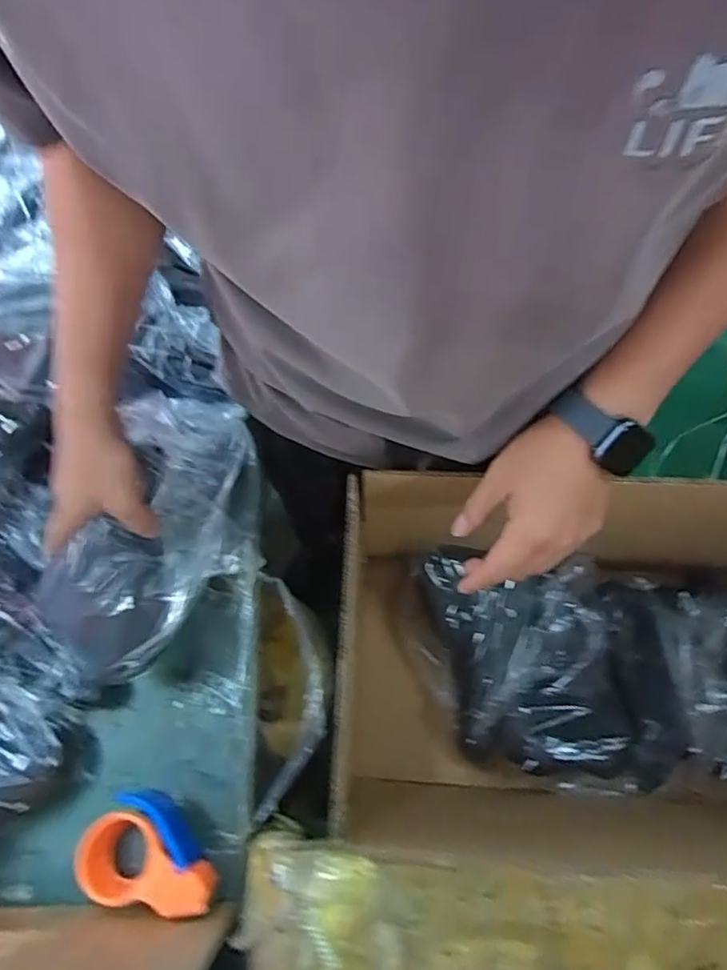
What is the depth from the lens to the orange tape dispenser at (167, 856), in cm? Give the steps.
Edge pixels: (74, 876), (219, 877)
Physical span across the view ≈ 15.3 cm
Span in the image = √((219 - 74)² + (877 - 876)²) = 145 px
Focal length ≈ 570 px
Distance from the camera = focal length · physical span / span in the image = 570 · 15.3 / 145 = 60.1 cm
